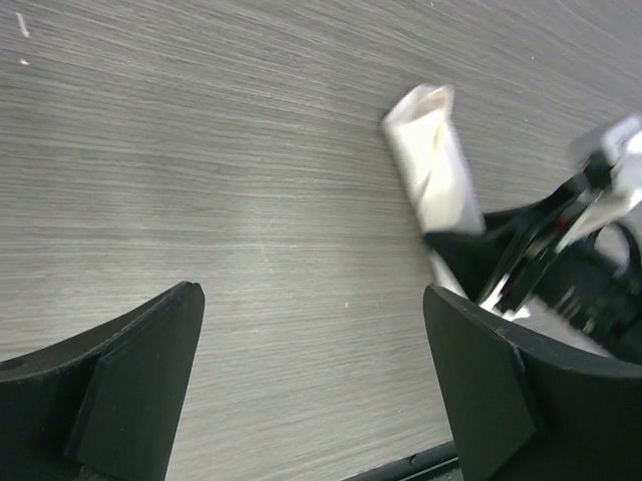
What's the distance from my viewpoint to pixel (x=15, y=228)? [inches] Answer in a sentence. Pixel (x=15, y=228) sits 8.2 inches from the camera.
Identify the one closer to the camera: pixel (x=153, y=264) or pixel (x=108, y=434). Answer in a sentence. Between pixel (x=153, y=264) and pixel (x=108, y=434), the one that comes first in depth is pixel (x=108, y=434).
Depth estimate for pixel (x=521, y=93), please. [inches] Answer in a sentence. The distance between the lens and pixel (x=521, y=93) is 16.3 inches.
What's the 3D distance pixel (x=521, y=93) to pixel (x=153, y=264)? [inches] Answer in a sentence. The vector from pixel (x=521, y=93) to pixel (x=153, y=264) has a length of 15.6 inches.
